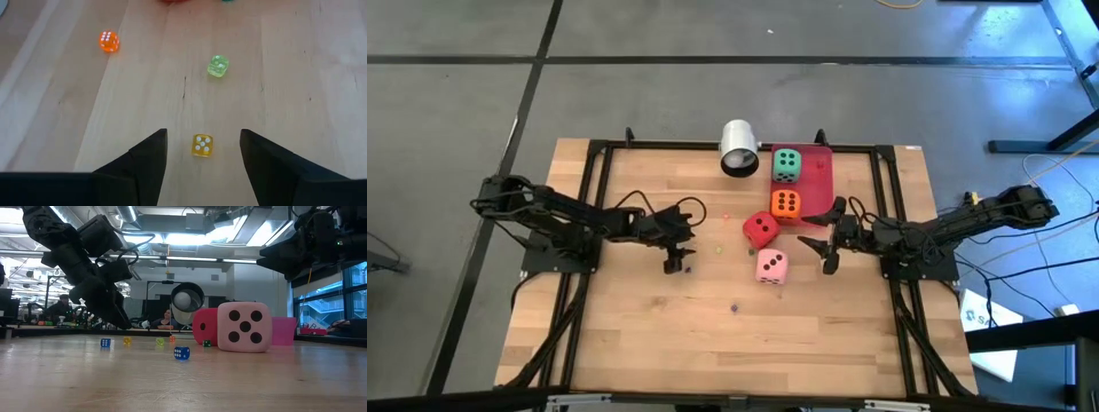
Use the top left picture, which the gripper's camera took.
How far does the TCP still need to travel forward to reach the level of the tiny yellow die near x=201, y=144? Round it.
around 3 centimetres

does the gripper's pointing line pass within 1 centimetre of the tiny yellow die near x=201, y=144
no

